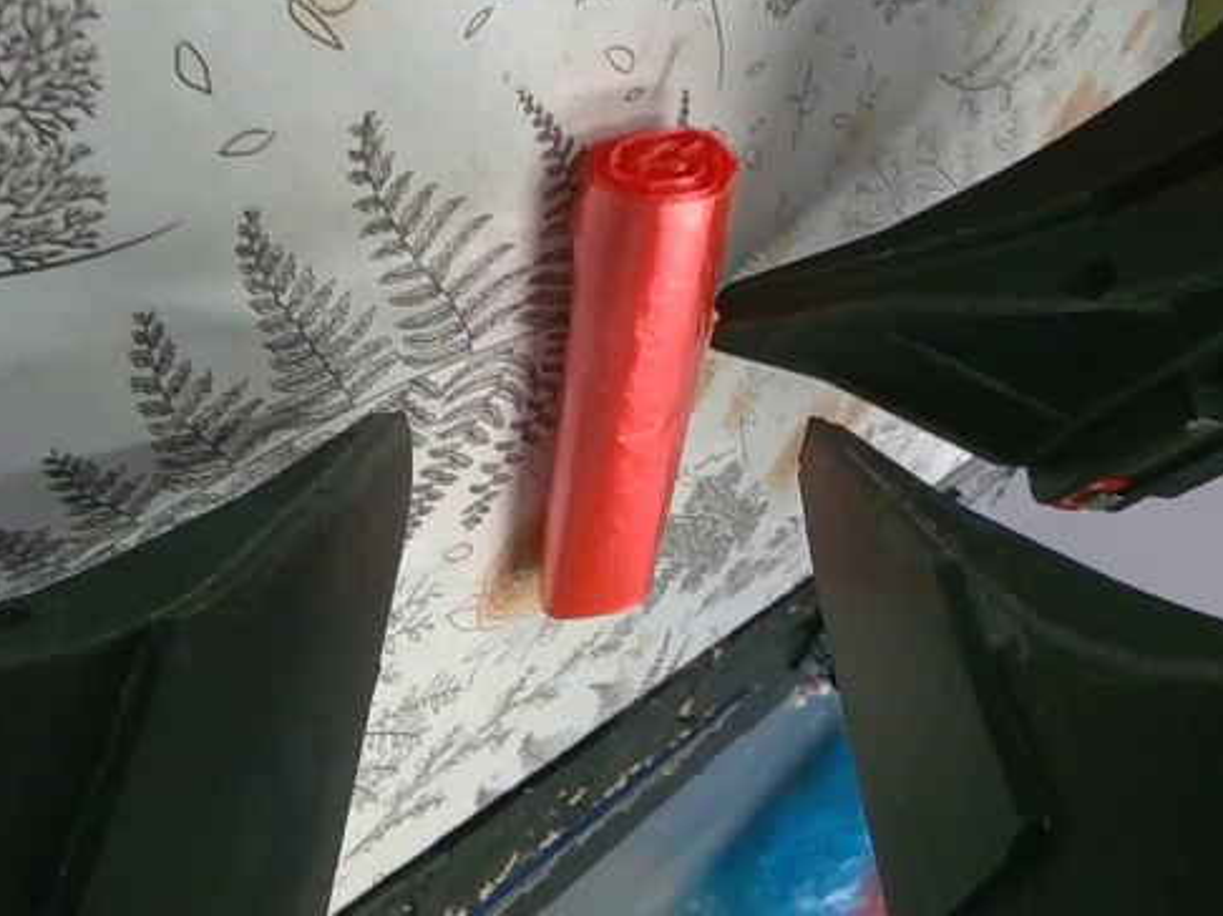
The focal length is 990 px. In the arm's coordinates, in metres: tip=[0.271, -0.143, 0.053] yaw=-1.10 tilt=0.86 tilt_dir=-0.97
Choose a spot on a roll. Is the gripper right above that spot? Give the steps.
Roll: pixel (653, 187)
Where the gripper would land: (445, 327)
Error right in the image ≈ 0.033 m
Error up in the image ≈ 0.020 m
Image right, in the arm's axes = (cos(yaw), sin(yaw)) = (cos(-1.10), sin(-1.10)) = (0.454, -0.891)
Image up, in the arm's axes = (-sin(yaw), cos(yaw)) = (0.891, 0.454)
Move = error right × image right + error up × image up = 0.033 × (0.454, -0.891) + 0.020 × (0.891, 0.454) = (0.033, -0.020) m
Goal = tip + move = (0.271, -0.143) + (0.033, -0.020) = (0.304, -0.163) m
Length of the move = √(0.033² + (-0.020)²) = 0.039 m
Lined up (within 0.02 m)? 0.039 ≥ 0.02, so no
